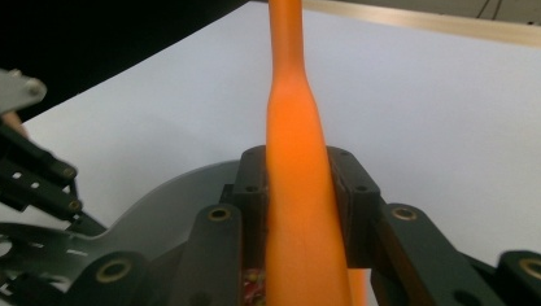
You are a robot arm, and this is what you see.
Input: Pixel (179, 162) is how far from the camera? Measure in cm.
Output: Somewhere near 25.6 cm.
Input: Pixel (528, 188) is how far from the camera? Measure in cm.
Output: Somewhere near 18.4 cm.
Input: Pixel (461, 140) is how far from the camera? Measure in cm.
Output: Somewhere near 22.1 cm.
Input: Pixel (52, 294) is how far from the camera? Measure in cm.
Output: Somewhere near 14.5 cm.
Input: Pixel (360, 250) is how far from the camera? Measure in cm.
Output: Somewhere near 7.8 cm.
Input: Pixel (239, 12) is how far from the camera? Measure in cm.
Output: Somewhere near 49.1 cm.
